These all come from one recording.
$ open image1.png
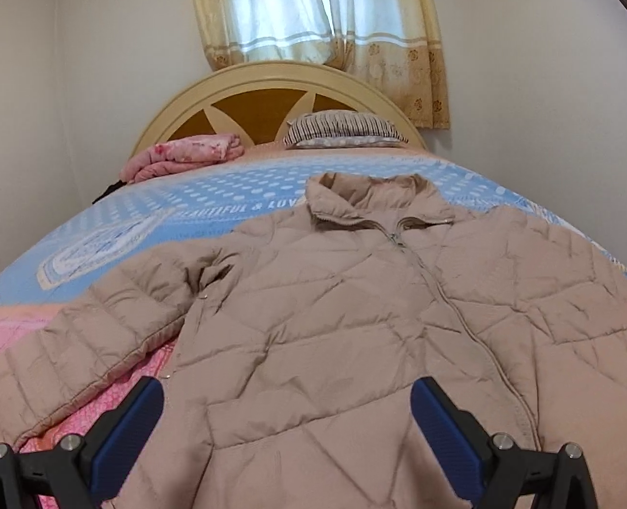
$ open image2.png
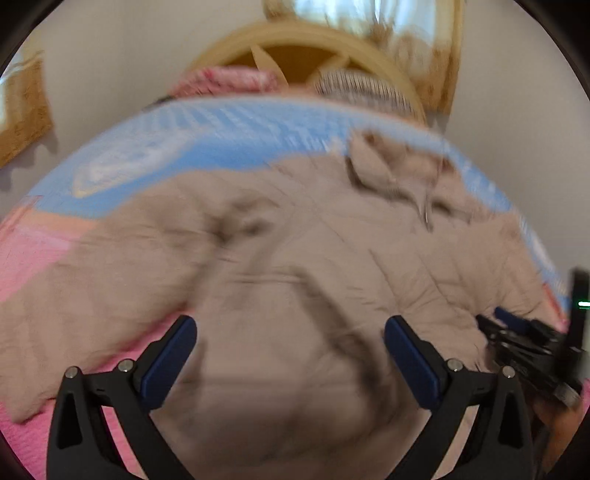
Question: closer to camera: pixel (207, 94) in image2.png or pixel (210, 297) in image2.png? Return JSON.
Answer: {"answer": "pixel (210, 297) in image2.png"}

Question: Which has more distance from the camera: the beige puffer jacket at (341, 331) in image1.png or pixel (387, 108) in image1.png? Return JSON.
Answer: {"answer": "pixel (387, 108) in image1.png"}

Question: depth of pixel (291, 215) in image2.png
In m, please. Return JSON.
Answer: {"answer_m": 0.21}

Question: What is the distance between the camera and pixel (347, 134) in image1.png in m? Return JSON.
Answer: {"answer_m": 1.37}

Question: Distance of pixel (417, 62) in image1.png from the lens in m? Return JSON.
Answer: {"answer_m": 1.43}

